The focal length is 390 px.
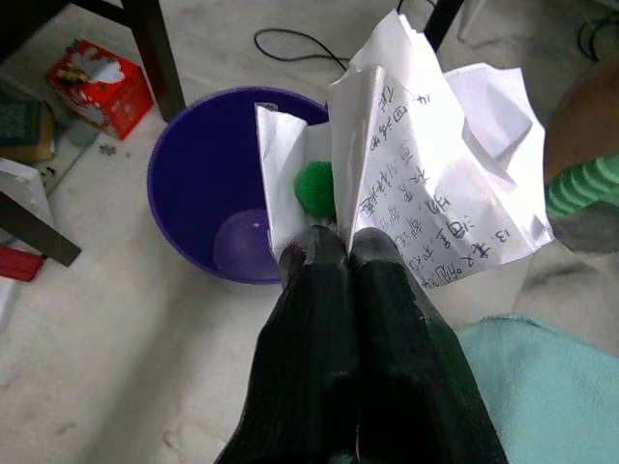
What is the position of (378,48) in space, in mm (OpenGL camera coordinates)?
(20, 50, -110)

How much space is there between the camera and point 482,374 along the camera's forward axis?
1.167 ft

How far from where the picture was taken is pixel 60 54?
2.954 ft

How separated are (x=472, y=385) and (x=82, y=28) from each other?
3.738ft

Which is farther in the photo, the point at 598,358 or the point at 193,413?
the point at 193,413

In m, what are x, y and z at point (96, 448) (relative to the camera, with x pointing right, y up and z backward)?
(-0.340, -0.355, -0.643)

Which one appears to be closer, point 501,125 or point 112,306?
point 501,125

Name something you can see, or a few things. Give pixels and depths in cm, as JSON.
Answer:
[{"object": "crumpled white paper", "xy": [426, 174], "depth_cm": 11.0}]

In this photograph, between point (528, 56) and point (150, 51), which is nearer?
point (150, 51)

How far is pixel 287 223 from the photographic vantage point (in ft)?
0.41

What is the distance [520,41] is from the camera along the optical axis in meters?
1.10

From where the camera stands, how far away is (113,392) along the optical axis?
2.209ft

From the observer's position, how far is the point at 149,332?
71.4 cm

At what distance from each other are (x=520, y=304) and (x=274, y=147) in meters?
0.87

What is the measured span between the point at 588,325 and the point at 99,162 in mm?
1086

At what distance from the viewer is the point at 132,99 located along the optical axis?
2.654 ft

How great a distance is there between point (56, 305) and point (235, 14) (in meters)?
0.79

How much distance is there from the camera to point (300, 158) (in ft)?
0.42
